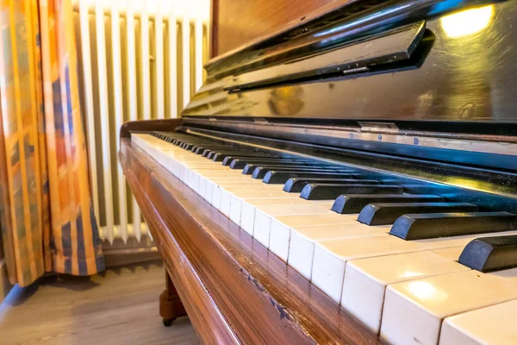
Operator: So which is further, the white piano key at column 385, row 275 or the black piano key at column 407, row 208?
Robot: the black piano key
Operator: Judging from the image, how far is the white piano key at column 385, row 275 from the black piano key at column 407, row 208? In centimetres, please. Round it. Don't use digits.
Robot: ten centimetres
